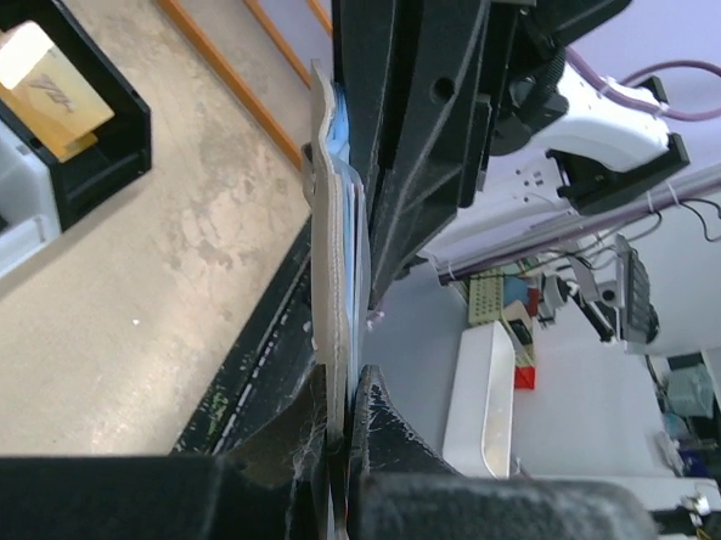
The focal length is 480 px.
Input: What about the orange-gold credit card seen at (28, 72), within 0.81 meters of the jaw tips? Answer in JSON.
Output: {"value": true}
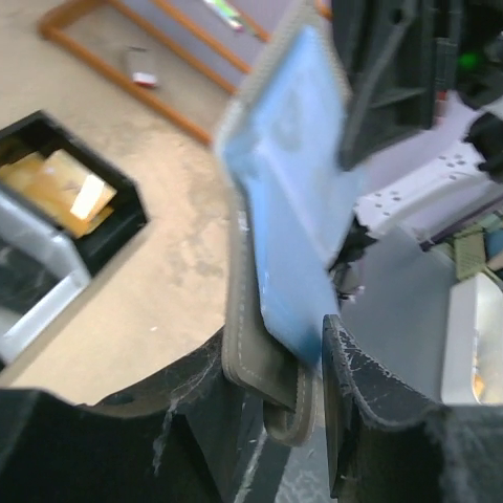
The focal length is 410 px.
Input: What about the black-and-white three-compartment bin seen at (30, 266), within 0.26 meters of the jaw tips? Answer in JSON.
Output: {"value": false}
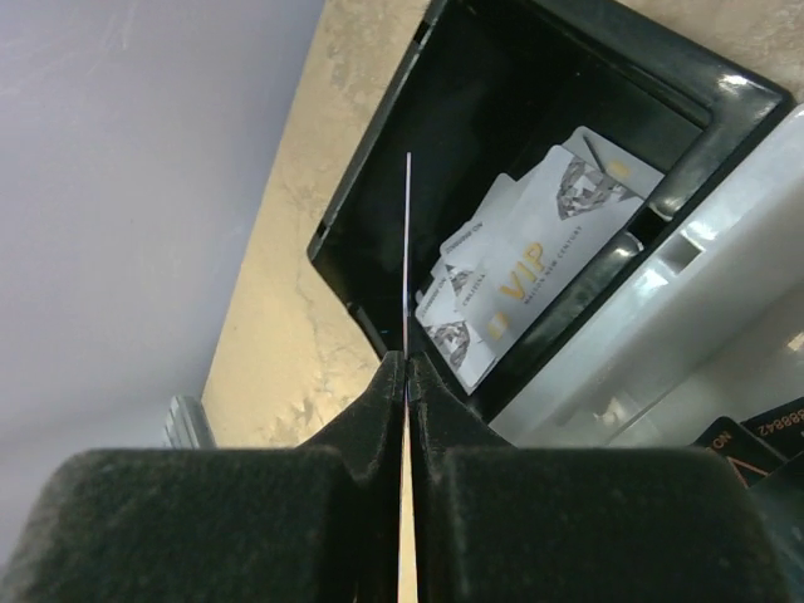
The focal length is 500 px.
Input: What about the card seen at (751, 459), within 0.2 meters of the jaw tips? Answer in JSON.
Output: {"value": true}
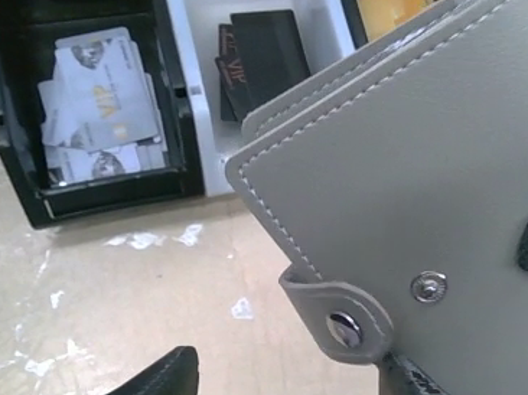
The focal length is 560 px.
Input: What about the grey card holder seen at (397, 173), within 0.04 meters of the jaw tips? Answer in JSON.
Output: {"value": false}
